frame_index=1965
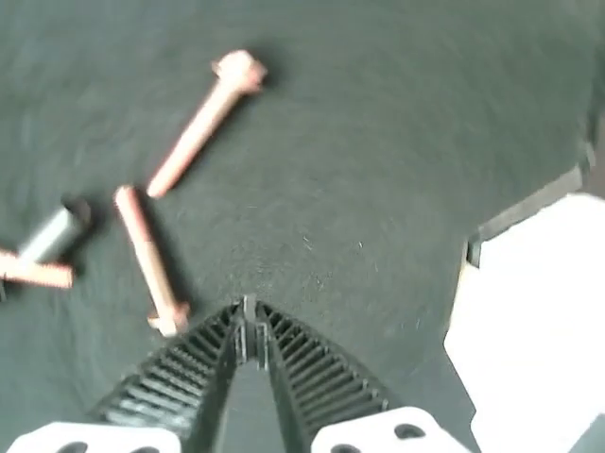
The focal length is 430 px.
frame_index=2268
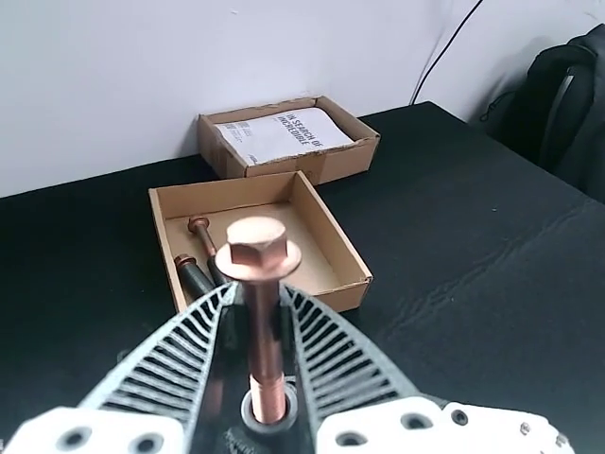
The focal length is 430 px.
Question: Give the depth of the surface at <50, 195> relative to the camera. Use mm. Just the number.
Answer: 415

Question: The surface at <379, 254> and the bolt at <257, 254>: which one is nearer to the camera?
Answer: bolt at <257, 254>

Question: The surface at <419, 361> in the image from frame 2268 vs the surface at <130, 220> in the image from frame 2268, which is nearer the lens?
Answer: surface at <419, 361> in the image from frame 2268

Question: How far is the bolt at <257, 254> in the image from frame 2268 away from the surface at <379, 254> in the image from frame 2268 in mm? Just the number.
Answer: 347

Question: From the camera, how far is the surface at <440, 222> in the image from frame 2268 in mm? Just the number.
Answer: 502

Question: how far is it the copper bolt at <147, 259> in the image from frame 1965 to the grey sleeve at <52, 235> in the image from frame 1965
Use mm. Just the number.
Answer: 48

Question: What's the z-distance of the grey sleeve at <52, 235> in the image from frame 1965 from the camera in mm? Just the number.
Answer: 216

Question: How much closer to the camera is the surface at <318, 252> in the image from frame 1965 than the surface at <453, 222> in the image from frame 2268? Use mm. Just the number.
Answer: 281

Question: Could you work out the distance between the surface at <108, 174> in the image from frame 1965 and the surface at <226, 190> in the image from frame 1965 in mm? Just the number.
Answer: 57

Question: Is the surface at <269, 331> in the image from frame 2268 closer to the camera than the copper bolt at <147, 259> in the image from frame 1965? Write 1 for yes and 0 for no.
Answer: 1

